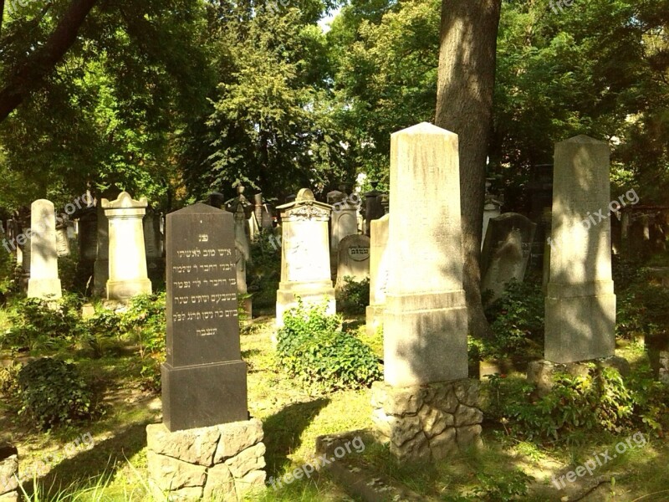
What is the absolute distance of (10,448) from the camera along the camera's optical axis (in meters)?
4.10

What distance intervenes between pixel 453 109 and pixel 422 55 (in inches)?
528

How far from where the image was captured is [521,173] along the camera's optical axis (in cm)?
2133

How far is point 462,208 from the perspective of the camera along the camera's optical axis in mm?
8734

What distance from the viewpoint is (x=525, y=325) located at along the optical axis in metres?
9.08

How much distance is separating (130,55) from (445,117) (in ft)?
24.0

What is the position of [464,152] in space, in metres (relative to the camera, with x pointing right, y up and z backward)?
(1.91, 1.45, -8.66)

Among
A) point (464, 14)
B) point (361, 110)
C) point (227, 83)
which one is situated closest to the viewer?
point (464, 14)

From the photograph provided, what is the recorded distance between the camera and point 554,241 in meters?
6.43

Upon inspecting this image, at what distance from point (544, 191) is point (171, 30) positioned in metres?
10.5

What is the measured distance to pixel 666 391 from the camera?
605 centimetres

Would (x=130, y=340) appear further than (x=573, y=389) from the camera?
Yes

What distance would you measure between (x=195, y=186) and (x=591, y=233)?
26736 millimetres

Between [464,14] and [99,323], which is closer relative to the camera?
[464,14]

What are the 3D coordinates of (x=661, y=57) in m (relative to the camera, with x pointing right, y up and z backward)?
(7.67, 4.55, -13.83)

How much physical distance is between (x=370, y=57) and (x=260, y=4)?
765 centimetres

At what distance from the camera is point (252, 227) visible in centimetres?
2302

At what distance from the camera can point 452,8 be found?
852 cm

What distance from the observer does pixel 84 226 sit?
15.9m

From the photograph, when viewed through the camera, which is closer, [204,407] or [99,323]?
[204,407]

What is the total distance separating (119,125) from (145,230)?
8312 mm

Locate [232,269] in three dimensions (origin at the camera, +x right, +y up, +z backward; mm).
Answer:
(-850, -157, -4926)

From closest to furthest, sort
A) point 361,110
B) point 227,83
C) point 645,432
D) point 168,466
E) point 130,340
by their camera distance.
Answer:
point 168,466 < point 645,432 < point 130,340 < point 361,110 < point 227,83
